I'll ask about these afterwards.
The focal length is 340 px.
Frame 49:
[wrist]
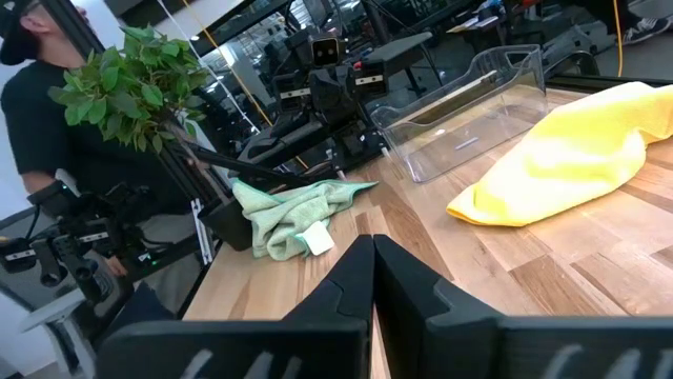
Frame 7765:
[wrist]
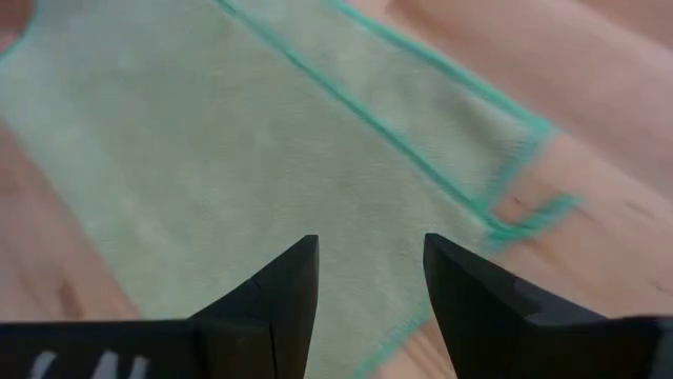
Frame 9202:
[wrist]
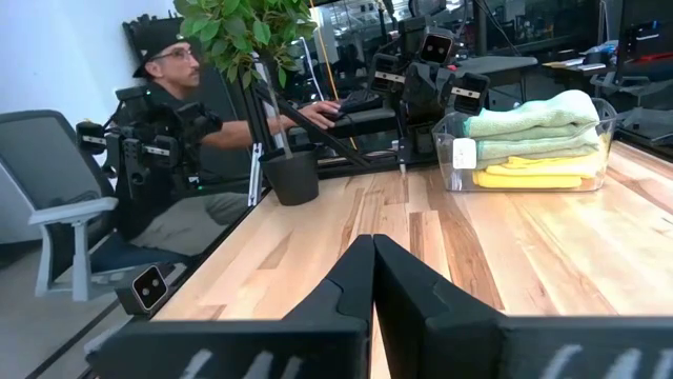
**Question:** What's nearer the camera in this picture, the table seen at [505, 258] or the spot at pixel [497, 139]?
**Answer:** table seen at [505, 258]

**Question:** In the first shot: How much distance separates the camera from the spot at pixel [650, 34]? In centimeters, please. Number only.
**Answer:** 260.0

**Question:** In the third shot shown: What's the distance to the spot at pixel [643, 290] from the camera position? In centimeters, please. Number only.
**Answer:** 31.7

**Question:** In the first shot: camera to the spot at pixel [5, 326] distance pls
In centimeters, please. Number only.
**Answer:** 126.7

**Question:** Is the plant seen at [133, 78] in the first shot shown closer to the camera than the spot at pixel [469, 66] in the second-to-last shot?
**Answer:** No.

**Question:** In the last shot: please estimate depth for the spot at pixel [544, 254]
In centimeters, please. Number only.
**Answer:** 39.5

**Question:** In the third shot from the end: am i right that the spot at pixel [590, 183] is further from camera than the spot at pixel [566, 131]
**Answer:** No.

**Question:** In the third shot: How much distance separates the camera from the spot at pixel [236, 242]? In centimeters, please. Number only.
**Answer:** 58.6

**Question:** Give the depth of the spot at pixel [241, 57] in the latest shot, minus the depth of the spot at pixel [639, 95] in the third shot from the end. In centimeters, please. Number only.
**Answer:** 23.3

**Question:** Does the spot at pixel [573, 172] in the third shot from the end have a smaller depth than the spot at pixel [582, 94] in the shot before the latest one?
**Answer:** No.

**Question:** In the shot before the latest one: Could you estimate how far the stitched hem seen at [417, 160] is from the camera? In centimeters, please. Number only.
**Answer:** 16.6

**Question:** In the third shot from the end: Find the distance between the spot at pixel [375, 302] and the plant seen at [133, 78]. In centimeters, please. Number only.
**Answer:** 61.3

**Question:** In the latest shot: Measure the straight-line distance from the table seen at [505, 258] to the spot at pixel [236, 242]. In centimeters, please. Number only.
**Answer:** 41.7

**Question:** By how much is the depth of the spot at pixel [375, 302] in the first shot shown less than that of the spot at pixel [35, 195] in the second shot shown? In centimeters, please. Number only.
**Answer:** 19.0

